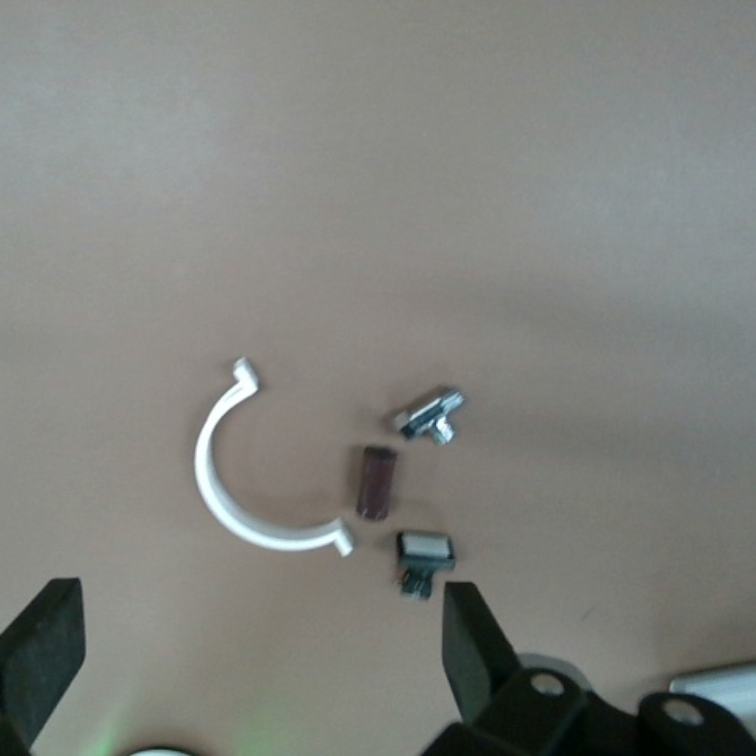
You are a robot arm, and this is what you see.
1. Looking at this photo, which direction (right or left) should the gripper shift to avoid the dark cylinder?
left
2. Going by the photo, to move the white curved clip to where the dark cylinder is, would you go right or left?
right
